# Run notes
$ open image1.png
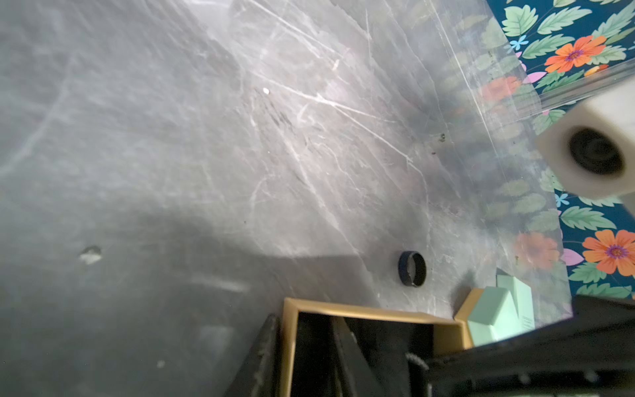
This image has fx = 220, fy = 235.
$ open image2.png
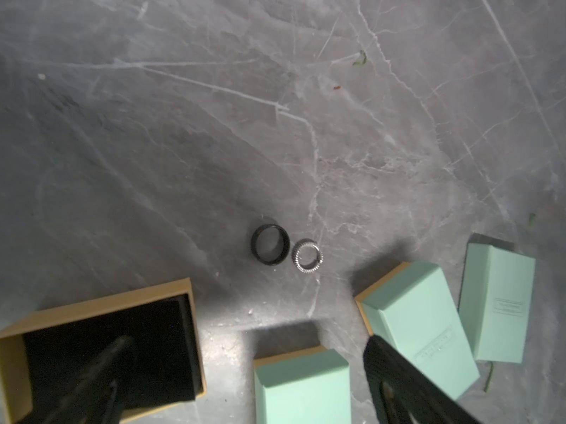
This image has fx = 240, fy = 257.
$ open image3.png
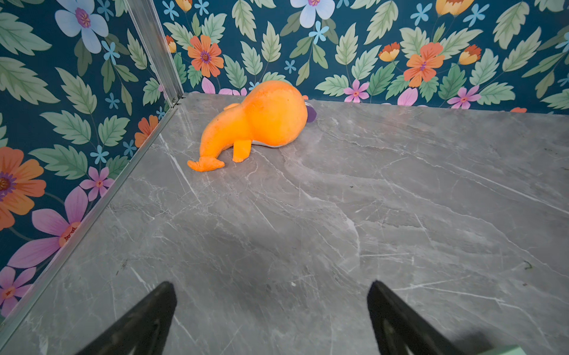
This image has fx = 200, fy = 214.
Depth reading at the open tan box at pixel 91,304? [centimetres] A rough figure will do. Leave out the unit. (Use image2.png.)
10
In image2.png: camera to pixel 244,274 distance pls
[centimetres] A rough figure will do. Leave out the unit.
14
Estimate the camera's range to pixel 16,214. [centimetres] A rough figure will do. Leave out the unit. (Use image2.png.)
10
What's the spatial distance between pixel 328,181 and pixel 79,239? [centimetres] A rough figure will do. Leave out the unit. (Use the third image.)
38
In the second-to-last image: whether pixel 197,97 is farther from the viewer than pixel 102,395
Yes
